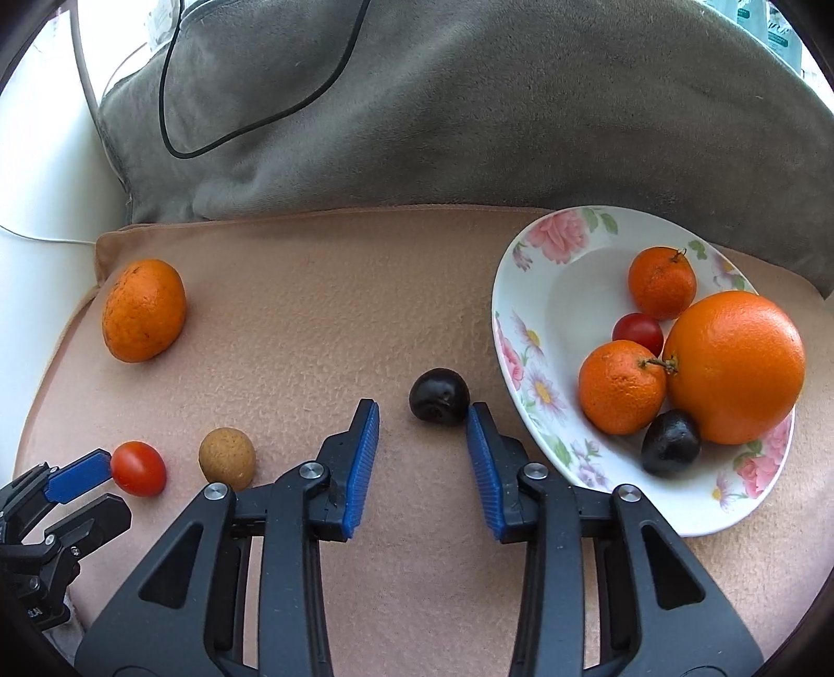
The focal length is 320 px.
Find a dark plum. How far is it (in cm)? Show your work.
Pixel: (438, 398)
Edges: (410, 391), (469, 400)
Apparent size = sqrt((469 - 410)^2 + (400 - 391)^2) = 60 px
True size ≈ 2.3 cm
Distance from the camera = focal length * true size / apparent size = 320 * 2.3 / 60 = 12.3 cm
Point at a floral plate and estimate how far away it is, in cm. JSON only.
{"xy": [560, 292], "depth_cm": 14.5}
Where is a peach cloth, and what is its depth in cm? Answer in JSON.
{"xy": [311, 313], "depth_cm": 17.1}
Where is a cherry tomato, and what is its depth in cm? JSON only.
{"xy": [638, 327], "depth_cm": 11.6}
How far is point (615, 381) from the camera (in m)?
0.10
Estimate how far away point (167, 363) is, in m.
0.16
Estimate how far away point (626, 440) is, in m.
0.10
